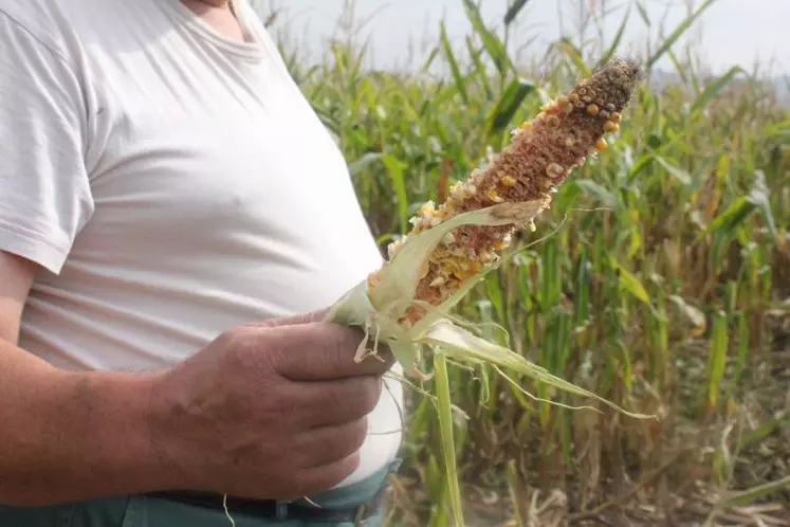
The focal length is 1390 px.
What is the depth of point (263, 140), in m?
0.87
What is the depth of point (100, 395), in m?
0.74
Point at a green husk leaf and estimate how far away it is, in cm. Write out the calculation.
Pixel: (502, 357)
Edges: (428, 331), (655, 416)
Size in the image = sqrt((655 - 428)^2 + (416 - 331)^2) = 242 px
Real size ≈ 13.2 cm
Depth = focal length * real size / size in the image = 1390 * 13.2 / 242 = 75.8 cm
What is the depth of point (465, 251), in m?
0.72
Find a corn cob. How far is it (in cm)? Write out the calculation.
Pixel: (517, 180)
Edges: (401, 320), (631, 64)
Size in the image = sqrt((631 - 401)^2 + (320 - 64)^2) = 344 px
Real size ≈ 17.1 cm
Depth = focal length * real size / size in the image = 1390 * 17.1 / 344 = 69.1 cm
